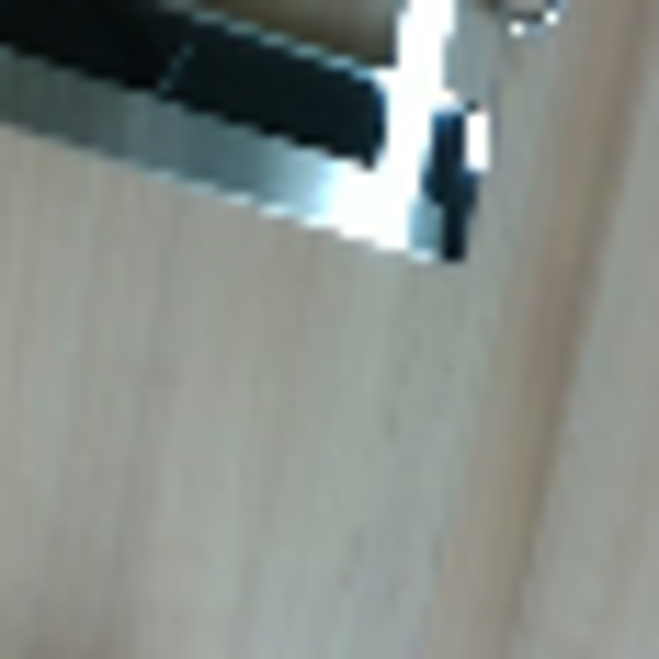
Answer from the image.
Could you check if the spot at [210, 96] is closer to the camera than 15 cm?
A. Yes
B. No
B.
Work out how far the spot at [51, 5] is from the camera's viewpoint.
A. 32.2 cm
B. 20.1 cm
A.
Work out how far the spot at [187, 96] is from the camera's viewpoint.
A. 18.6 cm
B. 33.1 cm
B.
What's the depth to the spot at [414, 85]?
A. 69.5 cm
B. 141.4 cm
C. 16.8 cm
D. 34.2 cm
D.
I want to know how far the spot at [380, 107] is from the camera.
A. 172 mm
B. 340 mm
B.
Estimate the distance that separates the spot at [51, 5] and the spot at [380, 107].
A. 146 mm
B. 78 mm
B.
